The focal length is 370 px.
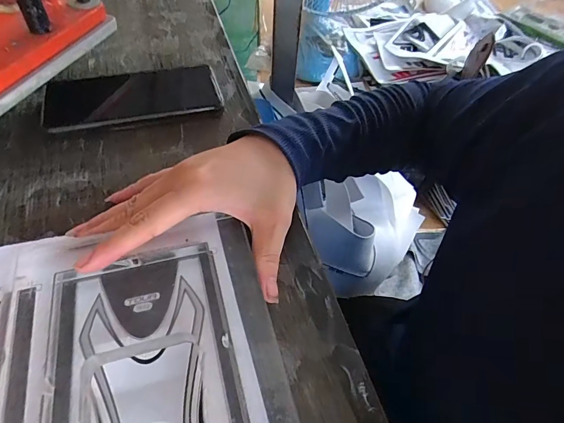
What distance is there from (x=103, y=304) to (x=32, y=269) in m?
0.056

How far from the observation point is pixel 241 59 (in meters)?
2.116

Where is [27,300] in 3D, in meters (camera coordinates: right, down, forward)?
(-0.162, 0.057, 0.234)

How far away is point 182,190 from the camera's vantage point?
24.0 centimetres

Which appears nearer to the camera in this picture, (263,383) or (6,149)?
(263,383)

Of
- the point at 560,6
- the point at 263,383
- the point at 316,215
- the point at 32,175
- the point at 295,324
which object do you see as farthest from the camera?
the point at 560,6

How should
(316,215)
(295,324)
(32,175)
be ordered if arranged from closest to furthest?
1. (295,324)
2. (32,175)
3. (316,215)

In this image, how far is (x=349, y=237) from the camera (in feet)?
1.670

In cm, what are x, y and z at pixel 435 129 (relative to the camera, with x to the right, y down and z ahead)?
(14.2, -7.6, 34.2)

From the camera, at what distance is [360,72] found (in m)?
1.019

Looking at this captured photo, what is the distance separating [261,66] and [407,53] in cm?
40.8

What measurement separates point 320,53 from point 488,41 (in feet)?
1.306

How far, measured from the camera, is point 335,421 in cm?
21.1

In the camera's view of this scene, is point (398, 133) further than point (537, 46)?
No

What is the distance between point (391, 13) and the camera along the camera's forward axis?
1242 millimetres

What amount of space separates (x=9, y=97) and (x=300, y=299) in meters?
0.280

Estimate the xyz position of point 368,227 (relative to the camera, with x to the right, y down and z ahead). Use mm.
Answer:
(124, 23, 527)

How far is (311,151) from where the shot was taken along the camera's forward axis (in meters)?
0.300

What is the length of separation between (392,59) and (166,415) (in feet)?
3.347

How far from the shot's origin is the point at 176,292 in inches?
9.67

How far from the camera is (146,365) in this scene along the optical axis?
0.221 m

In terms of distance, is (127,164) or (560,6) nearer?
(127,164)

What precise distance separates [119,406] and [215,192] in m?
0.137
